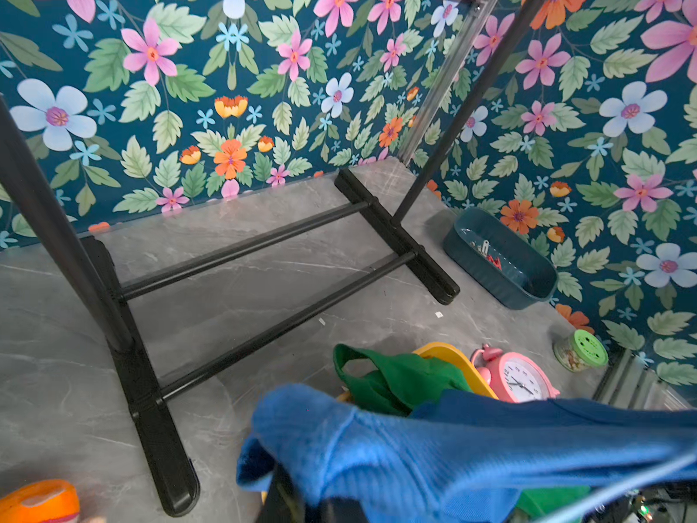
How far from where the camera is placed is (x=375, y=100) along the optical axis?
0.74 m

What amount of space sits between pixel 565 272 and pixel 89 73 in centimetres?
103.2

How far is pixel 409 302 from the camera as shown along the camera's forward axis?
0.61m

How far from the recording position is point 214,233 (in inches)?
21.44

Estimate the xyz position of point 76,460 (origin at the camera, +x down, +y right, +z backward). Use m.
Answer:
(0.209, -0.304, -0.292)

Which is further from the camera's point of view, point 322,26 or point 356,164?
point 356,164

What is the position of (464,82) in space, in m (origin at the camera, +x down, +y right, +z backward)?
(-0.452, 0.305, -0.830)

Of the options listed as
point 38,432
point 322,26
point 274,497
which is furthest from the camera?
point 322,26

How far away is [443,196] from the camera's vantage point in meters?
0.98

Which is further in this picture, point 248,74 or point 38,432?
point 248,74

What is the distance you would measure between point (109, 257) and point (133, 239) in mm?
65

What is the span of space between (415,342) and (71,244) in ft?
1.68

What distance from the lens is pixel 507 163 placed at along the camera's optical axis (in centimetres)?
82.7

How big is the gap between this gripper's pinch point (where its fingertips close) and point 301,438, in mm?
17

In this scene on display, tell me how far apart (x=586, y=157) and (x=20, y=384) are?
1.06 meters

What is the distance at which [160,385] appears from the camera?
0.36 meters

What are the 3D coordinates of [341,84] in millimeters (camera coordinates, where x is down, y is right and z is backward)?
(-356, -20, -633)

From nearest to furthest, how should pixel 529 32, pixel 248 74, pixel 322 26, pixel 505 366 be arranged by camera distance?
pixel 248 74
pixel 322 26
pixel 505 366
pixel 529 32

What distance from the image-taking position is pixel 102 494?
286mm

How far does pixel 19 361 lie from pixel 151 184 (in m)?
0.30

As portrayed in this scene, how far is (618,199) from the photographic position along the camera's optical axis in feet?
2.30

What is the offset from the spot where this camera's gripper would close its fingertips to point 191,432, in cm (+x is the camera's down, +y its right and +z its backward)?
(15.1, -18.9, -25.3)

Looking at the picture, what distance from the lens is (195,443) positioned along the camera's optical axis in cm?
34.3

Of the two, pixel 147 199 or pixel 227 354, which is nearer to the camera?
pixel 227 354

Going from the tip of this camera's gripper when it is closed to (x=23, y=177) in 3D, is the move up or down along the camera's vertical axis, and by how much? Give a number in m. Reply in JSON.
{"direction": "up", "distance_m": 0.100}

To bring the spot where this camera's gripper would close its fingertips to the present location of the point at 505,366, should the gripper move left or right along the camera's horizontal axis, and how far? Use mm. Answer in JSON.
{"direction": "right", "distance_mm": 294}

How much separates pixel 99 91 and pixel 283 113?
0.30m
